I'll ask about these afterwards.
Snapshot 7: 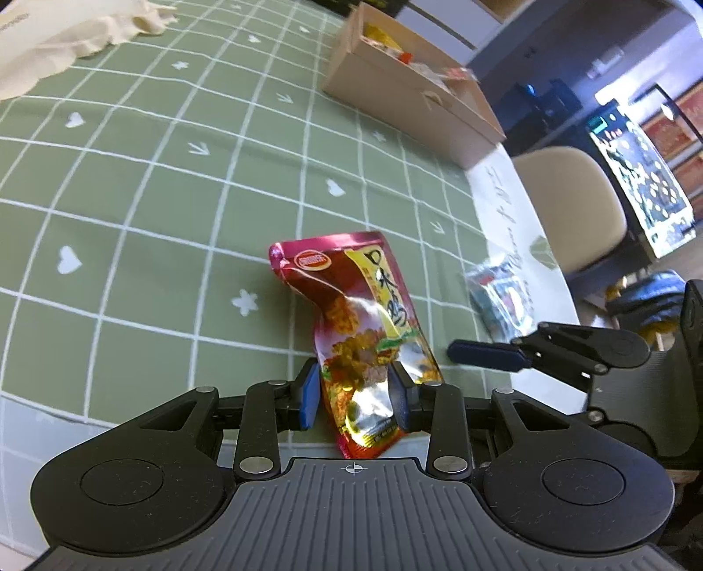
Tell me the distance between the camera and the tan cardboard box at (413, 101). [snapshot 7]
around 11.0 inches
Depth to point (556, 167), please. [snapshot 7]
around 30.5 inches
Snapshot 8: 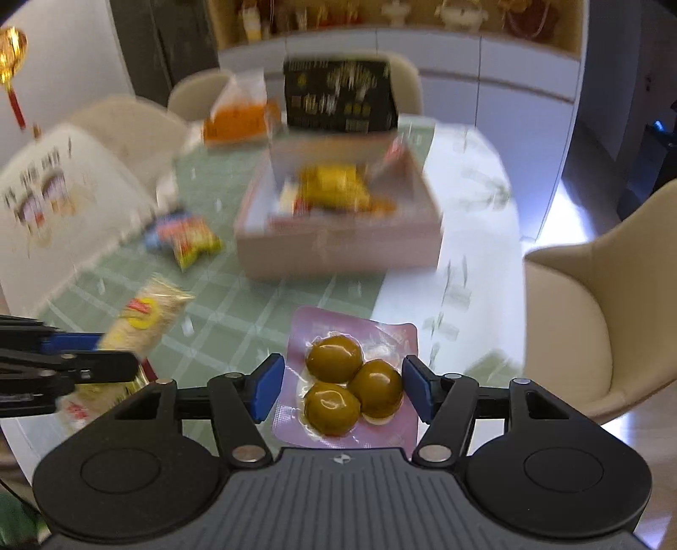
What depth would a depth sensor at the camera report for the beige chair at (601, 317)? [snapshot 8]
around 24.2 inches
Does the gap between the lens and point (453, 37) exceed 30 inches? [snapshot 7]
yes
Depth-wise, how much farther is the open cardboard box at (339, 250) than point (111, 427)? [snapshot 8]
around 9.7 inches
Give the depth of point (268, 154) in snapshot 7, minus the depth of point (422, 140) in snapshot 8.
-12.2 inches
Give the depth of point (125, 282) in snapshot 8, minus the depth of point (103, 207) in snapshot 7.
8.6 inches
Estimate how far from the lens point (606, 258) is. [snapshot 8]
around 22.7 inches
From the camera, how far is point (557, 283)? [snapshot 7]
around 13.8 inches
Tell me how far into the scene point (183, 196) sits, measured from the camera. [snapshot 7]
around 6.4 inches
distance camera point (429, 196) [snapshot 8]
around 11.6 inches
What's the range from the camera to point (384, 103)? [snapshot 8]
around 19.5 inches
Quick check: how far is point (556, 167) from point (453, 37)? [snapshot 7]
around 31.1 inches
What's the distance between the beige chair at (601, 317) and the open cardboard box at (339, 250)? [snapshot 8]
around 29.6 inches
